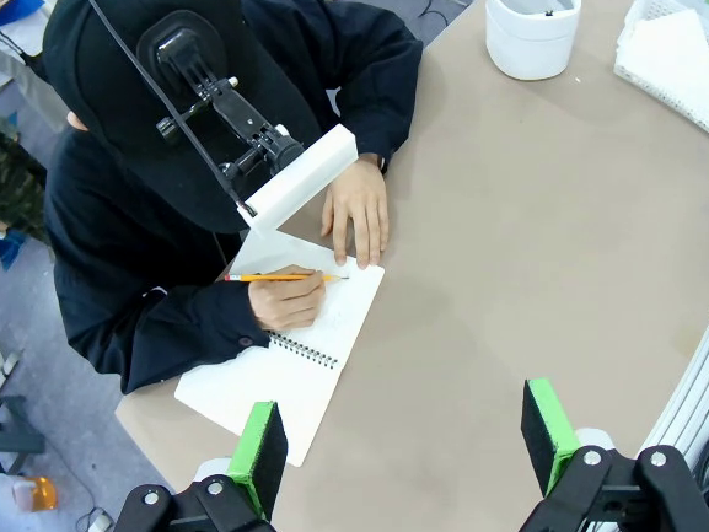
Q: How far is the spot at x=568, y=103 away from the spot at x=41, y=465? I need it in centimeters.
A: approximately 227.3 cm
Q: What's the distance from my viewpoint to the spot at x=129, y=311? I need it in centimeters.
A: approximately 56.1 cm
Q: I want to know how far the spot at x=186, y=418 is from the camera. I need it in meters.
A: approximately 0.568 m
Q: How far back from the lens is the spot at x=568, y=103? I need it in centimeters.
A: approximately 59.5 cm
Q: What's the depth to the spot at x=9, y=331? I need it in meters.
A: approximately 1.735 m
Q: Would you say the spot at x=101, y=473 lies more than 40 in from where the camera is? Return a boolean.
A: true
